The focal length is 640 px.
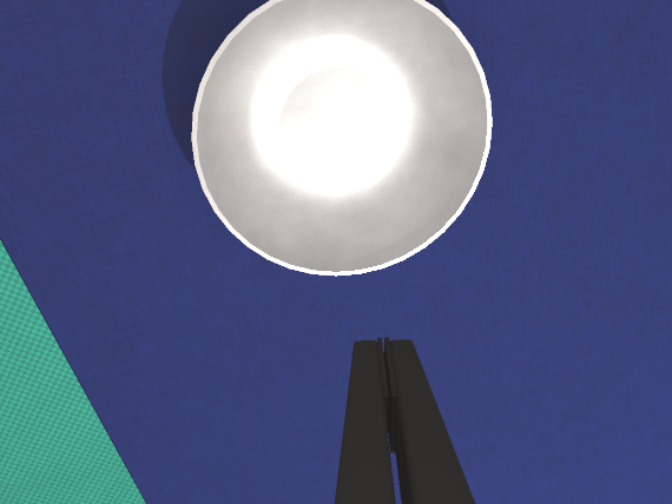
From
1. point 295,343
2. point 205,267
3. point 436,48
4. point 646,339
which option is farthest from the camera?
point 646,339

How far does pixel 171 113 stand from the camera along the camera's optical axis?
1.329 ft

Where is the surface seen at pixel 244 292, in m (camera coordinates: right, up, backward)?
(-0.068, -0.030, -0.470)

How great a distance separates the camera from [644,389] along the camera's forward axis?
570mm

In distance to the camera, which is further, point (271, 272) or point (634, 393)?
point (634, 393)

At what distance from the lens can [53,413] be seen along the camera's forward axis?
1.38m

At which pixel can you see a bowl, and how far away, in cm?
[342, 127], 42.0 cm

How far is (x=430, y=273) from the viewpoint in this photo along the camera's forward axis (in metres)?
0.48

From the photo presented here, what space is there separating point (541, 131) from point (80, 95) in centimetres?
30.5

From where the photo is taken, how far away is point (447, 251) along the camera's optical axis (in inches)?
18.80

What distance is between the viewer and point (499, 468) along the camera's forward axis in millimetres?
590

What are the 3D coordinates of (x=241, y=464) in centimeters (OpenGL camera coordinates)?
(-8.2, -18.3, -54.5)

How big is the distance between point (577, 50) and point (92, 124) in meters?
0.32

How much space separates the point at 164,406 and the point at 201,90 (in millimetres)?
266

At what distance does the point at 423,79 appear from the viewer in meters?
0.41

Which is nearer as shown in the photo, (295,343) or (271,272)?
(271,272)

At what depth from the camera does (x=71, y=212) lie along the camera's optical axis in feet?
1.40

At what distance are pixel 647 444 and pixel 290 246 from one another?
16.46 inches
